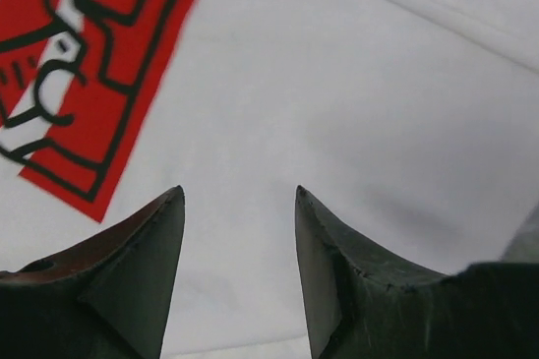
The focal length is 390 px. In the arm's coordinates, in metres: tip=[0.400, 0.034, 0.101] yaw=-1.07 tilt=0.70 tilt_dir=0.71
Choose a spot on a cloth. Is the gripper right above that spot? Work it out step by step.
Cloth: pixel (363, 60)
Going straight down, the gripper lands at: (270, 153)
Error right in the picture ≈ 0.052 m
Error up in the picture ≈ 0.054 m
Picture right, in the arm's axes = (cos(yaw), sin(yaw)) = (cos(-1.07), sin(-1.07)) = (0.480, -0.877)
Picture up, in the arm's axes = (-sin(yaw), cos(yaw)) = (0.877, 0.480)
Move = error right × picture right + error up × picture up = 0.052 × (0.480, -0.877) + 0.054 × (0.877, 0.480) = (0.072, -0.020) m
Goal = tip + move = (0.400, 0.034) + (0.072, -0.020) = (0.472, 0.014) m
Distance to move = √(0.072² + (-0.020)²) = 0.075 m
Lined up (within 0.02 m)? 0.075 ≥ 0.02, so no
